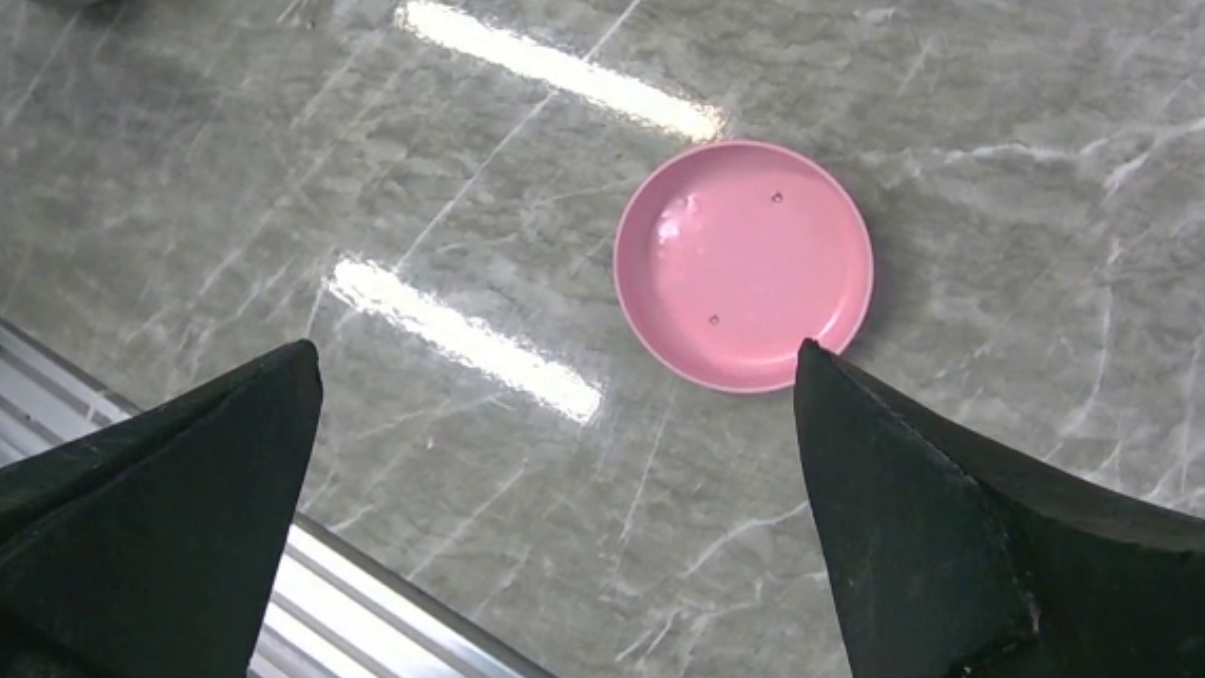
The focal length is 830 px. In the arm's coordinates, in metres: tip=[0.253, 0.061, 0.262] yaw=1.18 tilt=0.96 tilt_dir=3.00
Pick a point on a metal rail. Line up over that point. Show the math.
Metal rail: pixel (418, 624)
Going straight down, the gripper lands at: (751, 324)
Gap right in the picture ≈ -0.175 m
Gap up in the picture ≈ -0.162 m
Picture right, in the arm's axes = (cos(yaw), sin(yaw)) = (cos(1.18), sin(1.18)) = (0.381, 0.925)
Picture up, in the arm's axes = (-sin(yaw), cos(yaw)) = (-0.925, 0.381)
Move = gap right · picture right + gap up · picture up = -0.175 · (0.381, 0.925) + (-0.162) · (-0.925, 0.381) = (0.083, -0.224) m
Goal = tip + move = (0.253, 0.061) + (0.083, -0.224) = (0.336, -0.163) m
Length of the move = √(0.083² + (-0.224)²) = 0.239 m
Lined up before the move (within 0.02 m)? 0.239 ≥ 0.02, so no
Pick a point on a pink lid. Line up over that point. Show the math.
Pink lid: pixel (743, 265)
Going straight down, the gripper lands at: (751, 324)
Gap right in the picture ≈ -0.003 m
Gap up in the picture ≈ 0.027 m
Picture right, in the arm's axes = (cos(yaw), sin(yaw)) = (cos(1.18), sin(1.18)) = (0.381, 0.925)
Picture up, in the arm's axes = (-sin(yaw), cos(yaw)) = (-0.925, 0.381)
Move = gap right · picture right + gap up · picture up = -0.003 · (0.381, 0.925) + 0.027 · (-0.925, 0.381) = (-0.026, 0.008) m
Goal = tip + move = (0.253, 0.061) + (-0.026, 0.008) = (0.227, 0.069) m
Length of the move = √((-0.026)² + 0.008²) = 0.027 m
Lined up before the move (within 0.02 m)? 0.027 ≥ 0.02, so no
